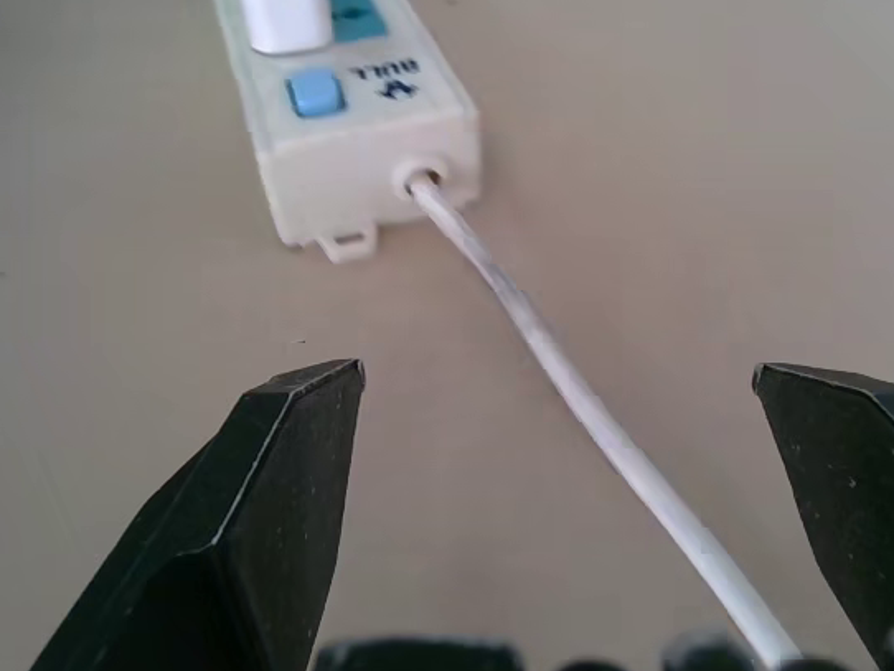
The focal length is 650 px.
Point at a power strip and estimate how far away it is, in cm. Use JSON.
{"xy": [357, 114], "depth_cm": 17.6}
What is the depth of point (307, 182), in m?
0.174
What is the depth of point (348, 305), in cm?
18.3
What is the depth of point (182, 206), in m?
0.199
